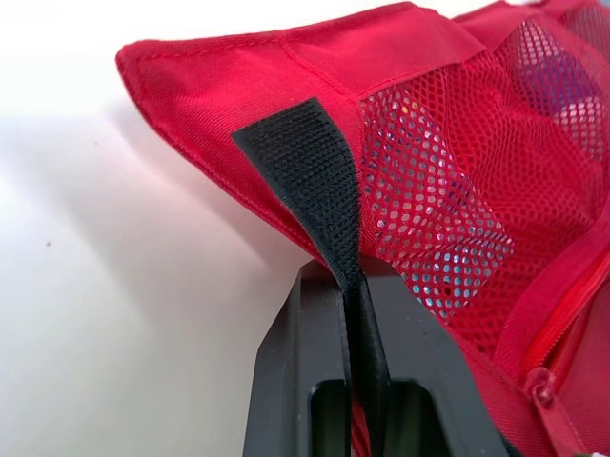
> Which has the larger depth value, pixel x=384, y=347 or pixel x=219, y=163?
Pixel x=219, y=163
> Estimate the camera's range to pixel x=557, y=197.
Roughly 14.7cm
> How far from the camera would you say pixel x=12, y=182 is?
Roughly 10.0cm
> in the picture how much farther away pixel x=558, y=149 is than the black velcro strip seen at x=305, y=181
Roughly 8.7cm
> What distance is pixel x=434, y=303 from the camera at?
Roughly 10.8cm
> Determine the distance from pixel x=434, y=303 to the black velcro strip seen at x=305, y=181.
Roughly 5.8cm
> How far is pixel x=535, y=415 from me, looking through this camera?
Roughly 9.7cm
